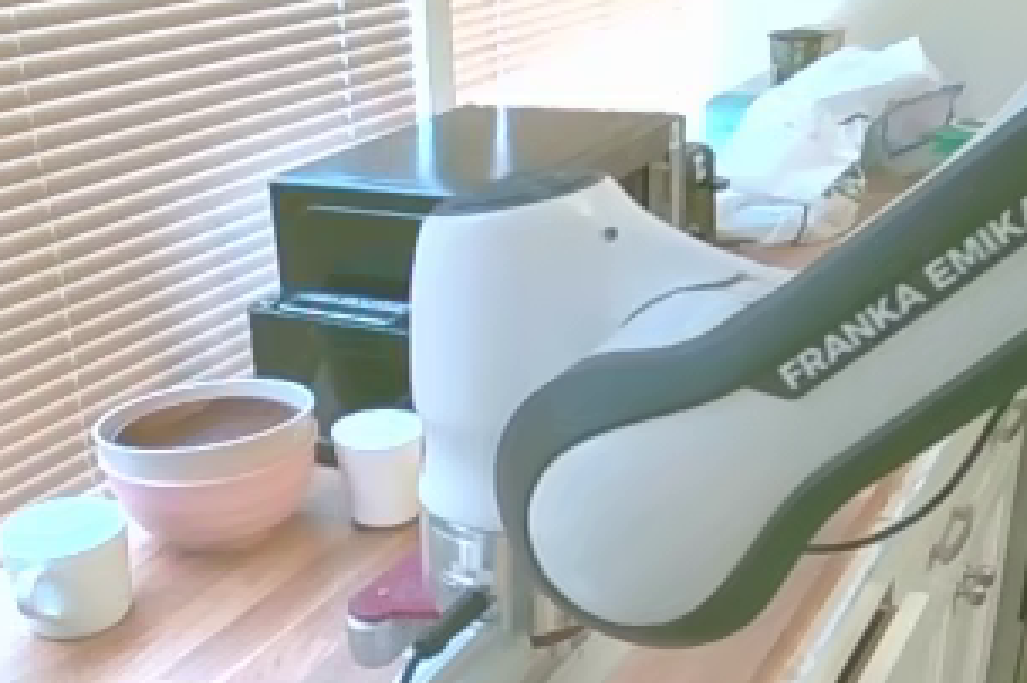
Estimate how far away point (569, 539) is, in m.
0.413
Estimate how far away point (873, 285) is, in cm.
36.3
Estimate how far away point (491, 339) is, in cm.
49.7
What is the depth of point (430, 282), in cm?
50.7
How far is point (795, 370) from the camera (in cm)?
37.7
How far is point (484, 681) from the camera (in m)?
0.534
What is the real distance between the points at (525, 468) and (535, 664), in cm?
17.5
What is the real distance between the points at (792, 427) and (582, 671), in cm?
25.9
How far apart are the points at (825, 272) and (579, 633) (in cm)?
24.1
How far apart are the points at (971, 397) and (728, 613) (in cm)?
9.8
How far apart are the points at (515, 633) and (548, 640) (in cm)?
1.9
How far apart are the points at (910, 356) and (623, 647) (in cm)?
31.5
